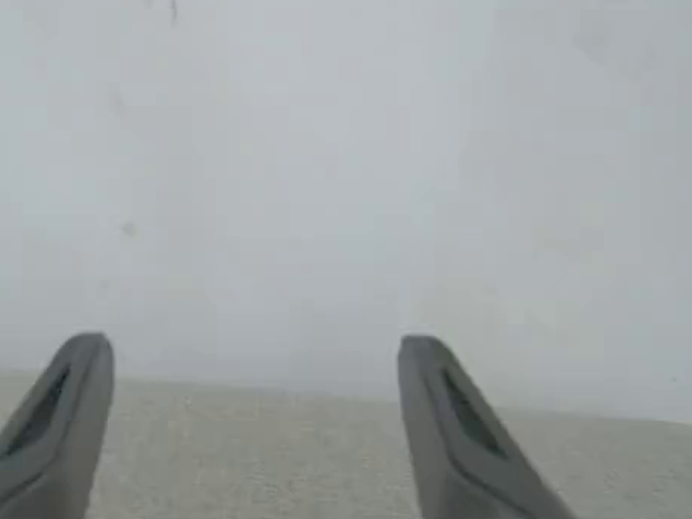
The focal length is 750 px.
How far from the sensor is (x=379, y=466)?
386 mm

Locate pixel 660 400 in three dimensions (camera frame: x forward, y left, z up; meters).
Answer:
(0.627, -0.248, -0.113)

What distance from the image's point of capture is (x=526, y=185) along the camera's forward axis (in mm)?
525

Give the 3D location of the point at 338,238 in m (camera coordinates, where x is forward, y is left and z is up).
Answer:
(0.531, 0.007, 0.014)

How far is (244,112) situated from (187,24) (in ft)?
0.215

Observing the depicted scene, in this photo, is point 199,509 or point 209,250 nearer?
point 199,509

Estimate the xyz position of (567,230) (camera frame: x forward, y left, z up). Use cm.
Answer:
(54.6, -15.2, 2.0)

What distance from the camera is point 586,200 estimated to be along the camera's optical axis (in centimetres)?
53.5

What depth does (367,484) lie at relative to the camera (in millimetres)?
369

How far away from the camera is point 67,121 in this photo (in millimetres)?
472

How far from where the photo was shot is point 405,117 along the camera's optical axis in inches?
19.43

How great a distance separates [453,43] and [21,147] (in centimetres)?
28.7

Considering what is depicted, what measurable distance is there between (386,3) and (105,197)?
22.3 centimetres

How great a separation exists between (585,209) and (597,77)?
3.64 inches

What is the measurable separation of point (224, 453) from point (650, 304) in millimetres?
359

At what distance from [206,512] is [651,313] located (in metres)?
0.393

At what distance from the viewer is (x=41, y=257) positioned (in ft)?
1.694

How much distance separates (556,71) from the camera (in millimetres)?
490

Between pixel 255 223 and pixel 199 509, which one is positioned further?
pixel 255 223

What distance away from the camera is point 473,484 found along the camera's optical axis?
8.1cm
